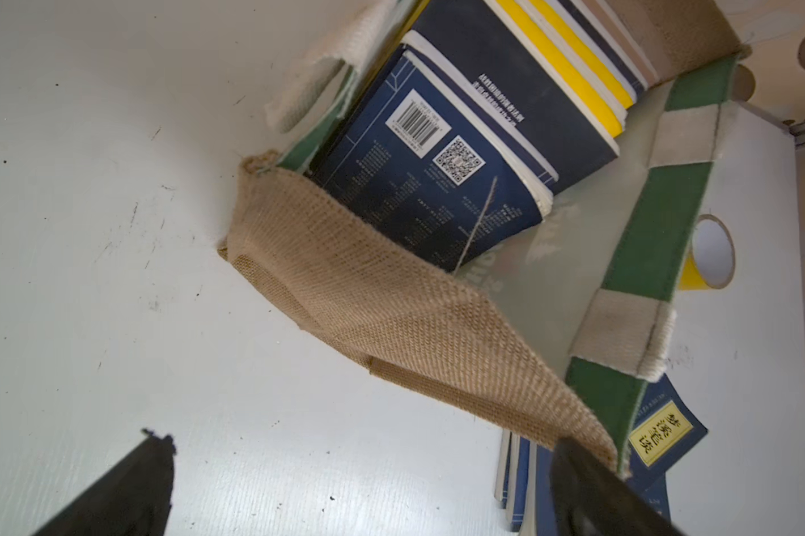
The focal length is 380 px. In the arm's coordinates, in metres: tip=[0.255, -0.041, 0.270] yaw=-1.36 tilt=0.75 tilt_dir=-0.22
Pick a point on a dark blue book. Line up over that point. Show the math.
Dark blue book: pixel (414, 167)
Spot straight below the gripper: (255, 364)
Gap right in the picture ≈ 0.084 m
Gap up in the picture ≈ 0.128 m
Picture right, in the arm's axes = (cos(yaw), sin(yaw)) = (cos(-1.36), sin(-1.36)) = (0.209, -0.978)
Picture up, in the arm's axes = (-sin(yaw), cos(yaw)) = (0.978, 0.209)
Move = gap right * picture right + gap up * picture up = 0.084 * (0.209, -0.978) + 0.128 * (0.978, 0.209) = (0.143, -0.055) m
Target = tip + move = (0.255, -0.041) + (0.143, -0.055) = (0.398, -0.096) m
Distance to move = sqrt(0.143^2 + (-0.055)^2) = 0.153 m
Lined up before the move (within 0.02 m)? 0.153 >= 0.02, so no
